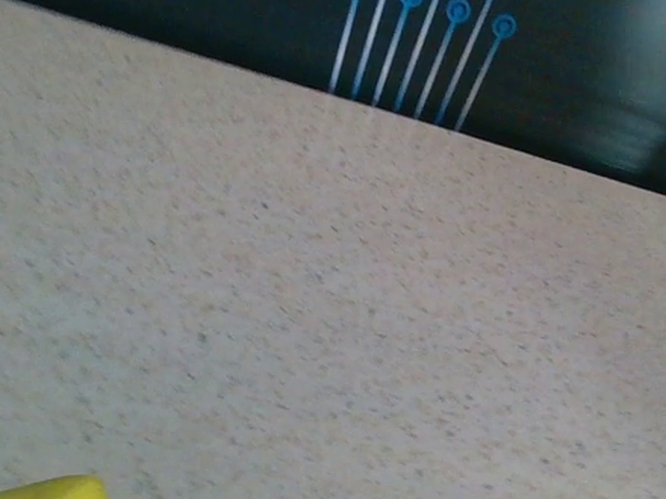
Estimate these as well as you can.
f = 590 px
I'm wondering how far the spot at (x=457, y=259) is from the spot at (x=58, y=369).
a: 9.4 inches
b: 2.0 inches
c: 4.3 inches
a

I'm wondering how far the spot at (x=161, y=49) is from the spot at (x=61, y=170).
a: 9.2 inches
b: 6.0 inches
b

I'm wondering how far the spot at (x=12, y=242) is from the spot at (x=123, y=493).
a: 5.8 inches
b: 3.4 inches
a

How do the spot at (x=457, y=259) and the spot at (x=612, y=461) compare, which is closer to the camera?
a: the spot at (x=612, y=461)
b: the spot at (x=457, y=259)
a

Looking at this photo, what's the depth of the spot at (x=12, y=242)?
a: 24.2 inches
b: 12.5 inches
b

